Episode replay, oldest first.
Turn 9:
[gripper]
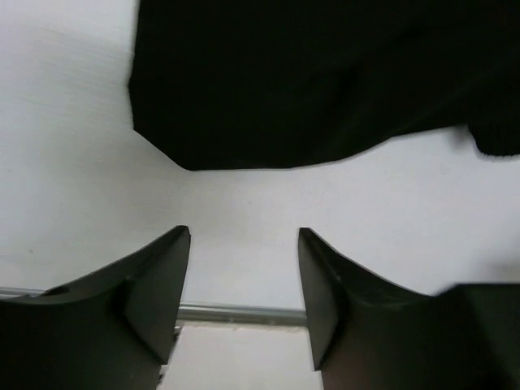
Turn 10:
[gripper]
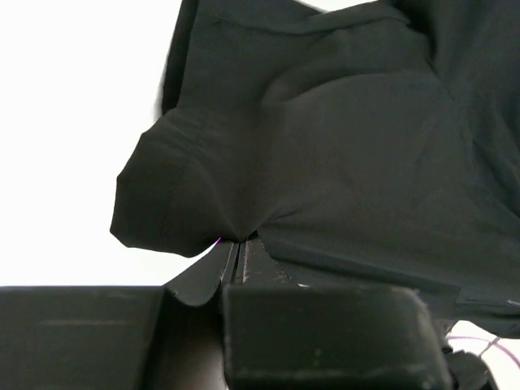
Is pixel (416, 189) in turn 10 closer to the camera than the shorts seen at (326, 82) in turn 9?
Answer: no
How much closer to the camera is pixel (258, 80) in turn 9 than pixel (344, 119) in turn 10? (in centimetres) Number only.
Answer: 5.8
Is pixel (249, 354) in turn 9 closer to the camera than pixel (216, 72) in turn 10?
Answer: no
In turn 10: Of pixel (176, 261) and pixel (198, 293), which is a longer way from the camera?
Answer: pixel (176, 261)
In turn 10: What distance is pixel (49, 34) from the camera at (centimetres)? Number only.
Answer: 23.9
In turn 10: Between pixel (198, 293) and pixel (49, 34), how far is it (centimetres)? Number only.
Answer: 26.2
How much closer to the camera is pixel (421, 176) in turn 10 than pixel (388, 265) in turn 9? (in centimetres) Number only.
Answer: 6.3
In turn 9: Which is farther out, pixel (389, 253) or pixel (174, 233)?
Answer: pixel (389, 253)
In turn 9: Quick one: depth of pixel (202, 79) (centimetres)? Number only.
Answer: 19.9
